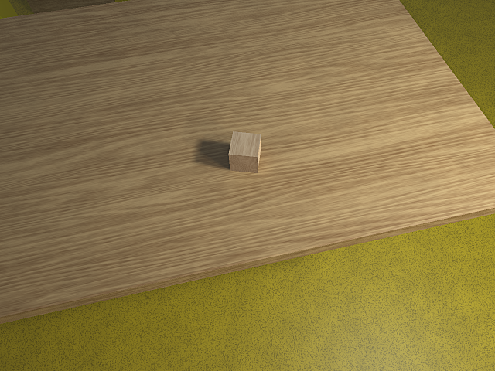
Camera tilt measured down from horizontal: 59°
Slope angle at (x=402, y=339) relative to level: 0°
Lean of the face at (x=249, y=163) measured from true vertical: 0°
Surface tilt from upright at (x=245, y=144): 90°
